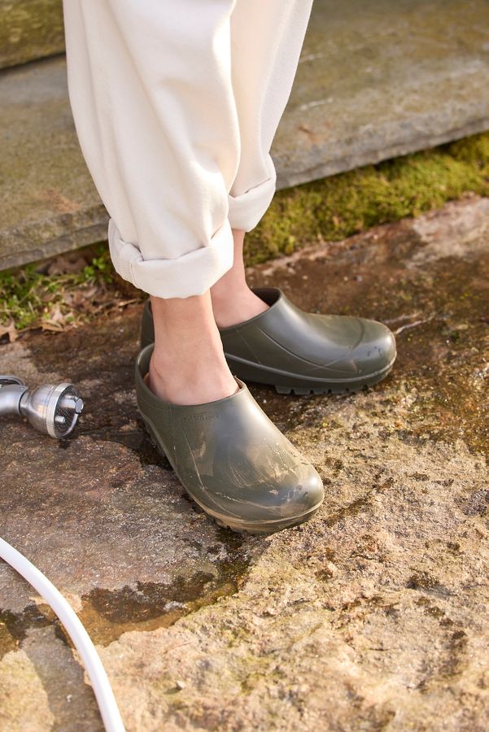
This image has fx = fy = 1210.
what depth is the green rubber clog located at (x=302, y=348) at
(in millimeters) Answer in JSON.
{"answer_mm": 1313}

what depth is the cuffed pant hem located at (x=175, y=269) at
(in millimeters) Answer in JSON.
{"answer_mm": 1073}

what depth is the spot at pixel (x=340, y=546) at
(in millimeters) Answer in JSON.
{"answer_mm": 1148}

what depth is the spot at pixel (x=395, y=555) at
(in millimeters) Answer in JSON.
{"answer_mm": 1135}

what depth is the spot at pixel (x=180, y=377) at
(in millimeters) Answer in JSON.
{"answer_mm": 1187}

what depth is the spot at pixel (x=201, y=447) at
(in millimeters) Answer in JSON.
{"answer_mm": 1166}

